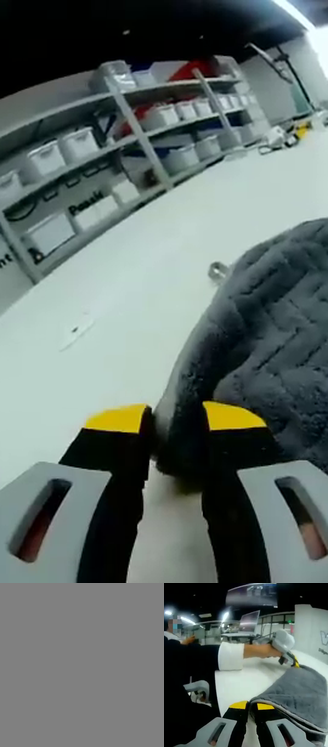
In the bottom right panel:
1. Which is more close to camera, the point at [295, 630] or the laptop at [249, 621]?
the laptop at [249, 621]
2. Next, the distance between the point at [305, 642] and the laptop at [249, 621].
2.71 meters
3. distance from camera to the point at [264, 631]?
4.52 meters
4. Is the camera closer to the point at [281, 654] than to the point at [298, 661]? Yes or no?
yes
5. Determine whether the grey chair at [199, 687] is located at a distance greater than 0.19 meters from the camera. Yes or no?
yes
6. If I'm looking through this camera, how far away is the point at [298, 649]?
2.40 meters
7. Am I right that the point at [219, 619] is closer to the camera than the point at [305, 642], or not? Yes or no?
no
